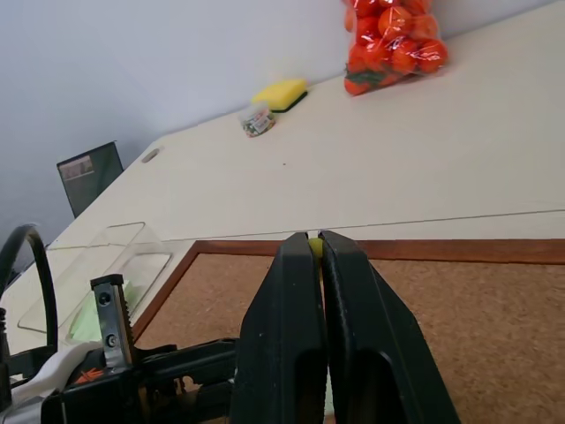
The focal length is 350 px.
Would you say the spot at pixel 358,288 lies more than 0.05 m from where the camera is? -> Yes
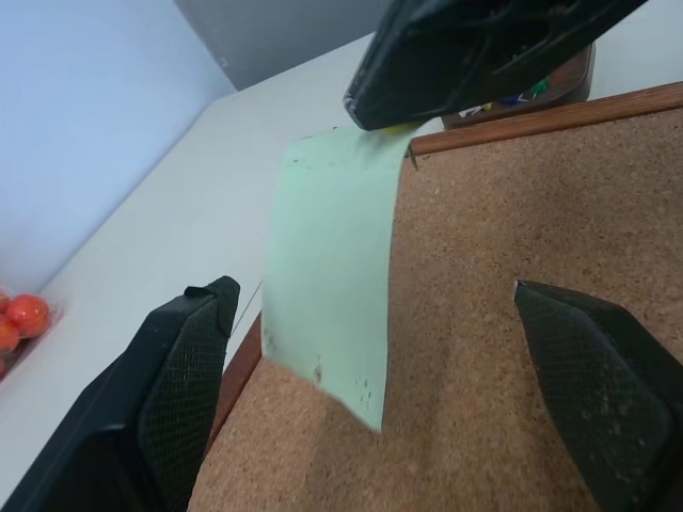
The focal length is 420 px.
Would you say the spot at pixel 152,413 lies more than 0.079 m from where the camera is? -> No
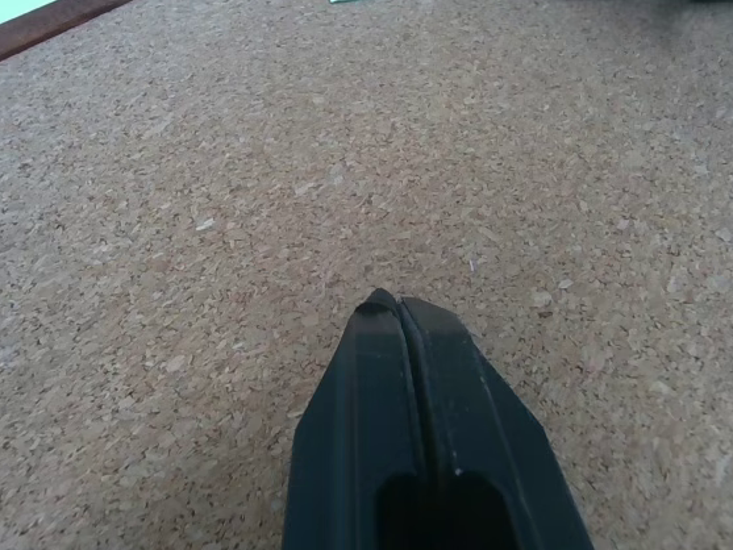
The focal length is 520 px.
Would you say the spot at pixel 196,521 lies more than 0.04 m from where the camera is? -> Yes
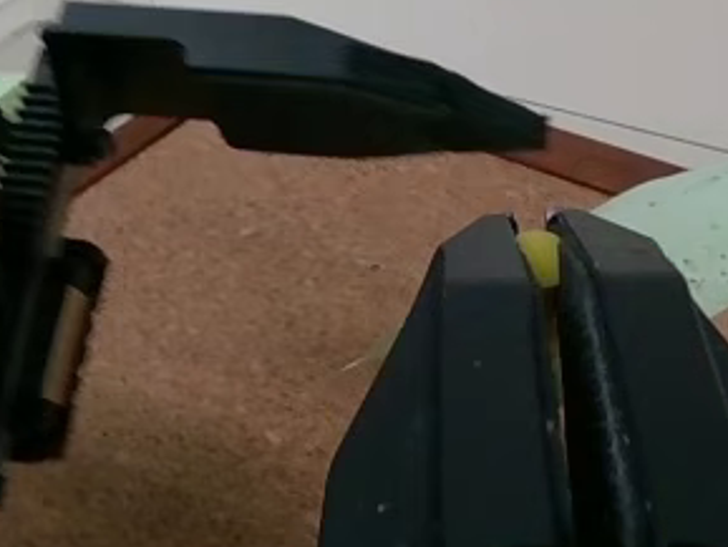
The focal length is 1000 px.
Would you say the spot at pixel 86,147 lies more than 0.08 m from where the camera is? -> Yes
